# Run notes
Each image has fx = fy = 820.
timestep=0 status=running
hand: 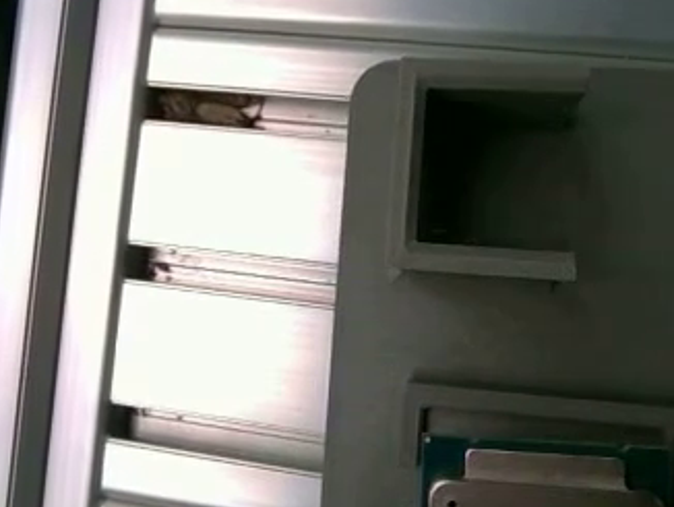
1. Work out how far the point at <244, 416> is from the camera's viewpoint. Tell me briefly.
19.3 centimeters or so.
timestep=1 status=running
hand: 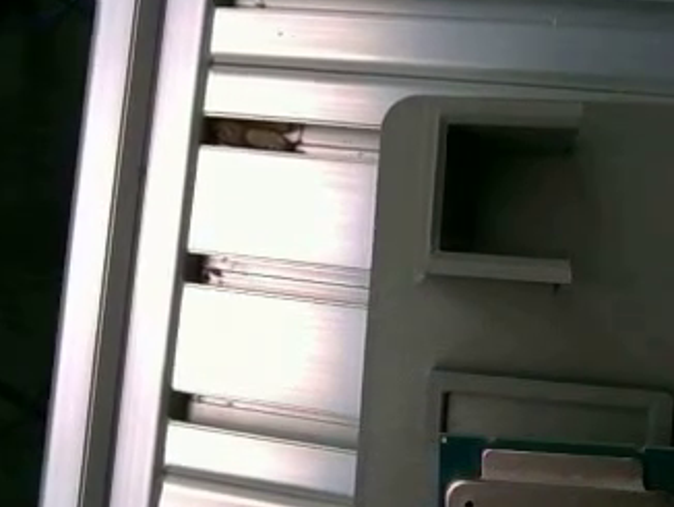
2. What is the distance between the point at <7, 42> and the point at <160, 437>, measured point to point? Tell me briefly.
It's about 114.1 centimeters.
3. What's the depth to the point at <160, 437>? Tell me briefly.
Maybe 22.9 centimeters.
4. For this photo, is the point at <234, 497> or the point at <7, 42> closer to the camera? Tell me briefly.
The point at <234, 497> is the nearer one.
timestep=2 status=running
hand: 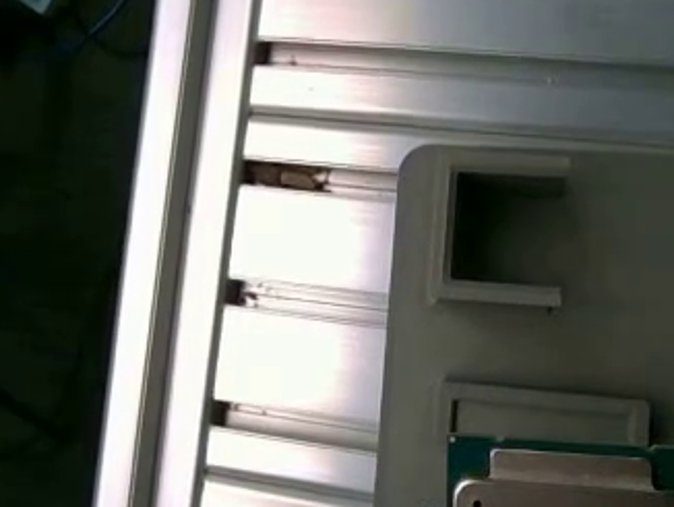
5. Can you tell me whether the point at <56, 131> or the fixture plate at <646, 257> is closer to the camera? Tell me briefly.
The fixture plate at <646, 257>, it seems.
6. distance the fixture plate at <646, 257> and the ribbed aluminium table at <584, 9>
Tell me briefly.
My estimate is 7.7 centimeters.
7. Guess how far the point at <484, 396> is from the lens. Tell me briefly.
Estimated at 23.2 centimeters.
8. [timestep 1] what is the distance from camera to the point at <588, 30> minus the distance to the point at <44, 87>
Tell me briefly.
Estimated -98.1 centimeters.
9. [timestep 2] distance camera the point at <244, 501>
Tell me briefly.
It's about 25.7 centimeters away.
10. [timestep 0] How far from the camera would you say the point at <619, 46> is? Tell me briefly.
The depth is 18.1 centimeters.
